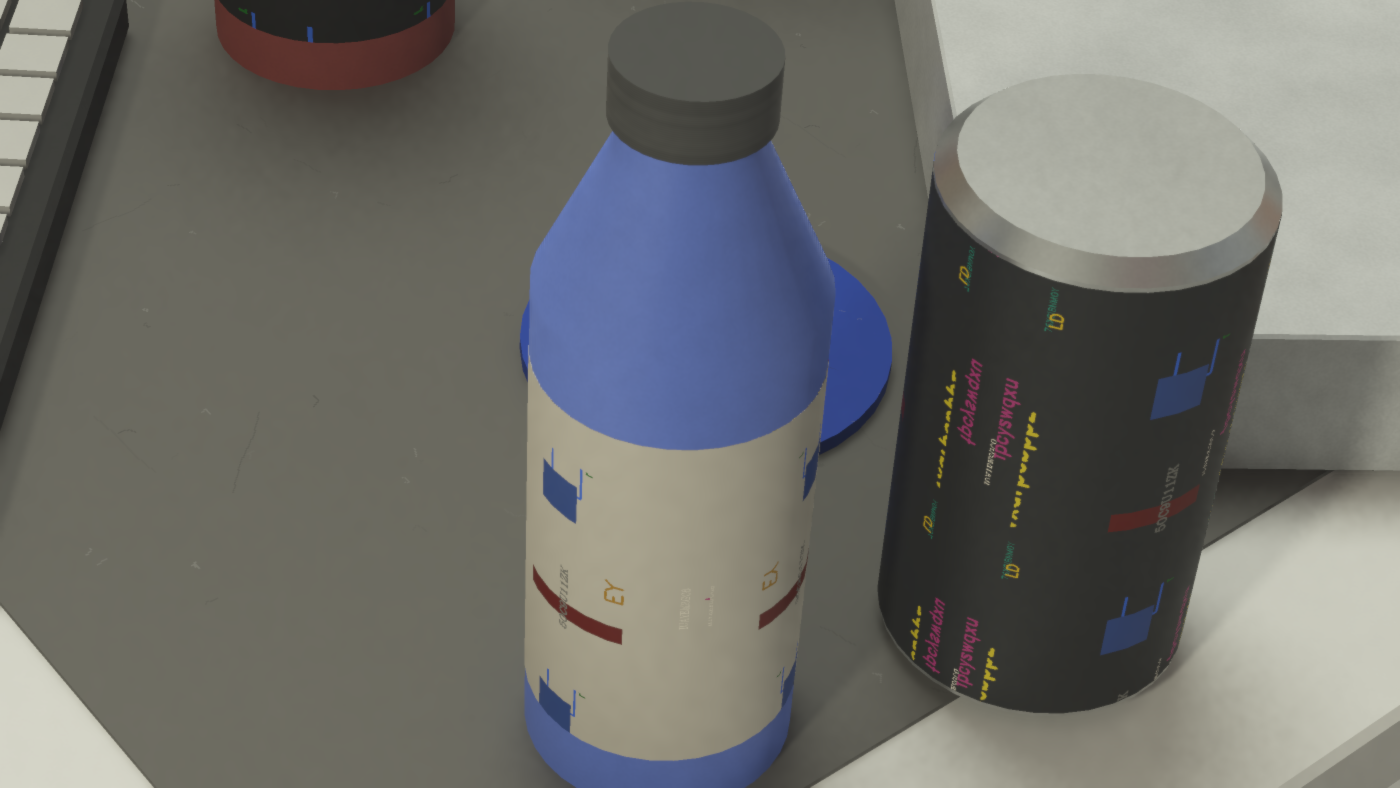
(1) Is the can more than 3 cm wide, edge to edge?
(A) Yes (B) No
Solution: (A)
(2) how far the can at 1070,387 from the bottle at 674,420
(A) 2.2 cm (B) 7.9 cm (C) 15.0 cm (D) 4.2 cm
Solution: (B)
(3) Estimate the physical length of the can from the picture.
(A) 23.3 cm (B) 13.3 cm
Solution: (B)
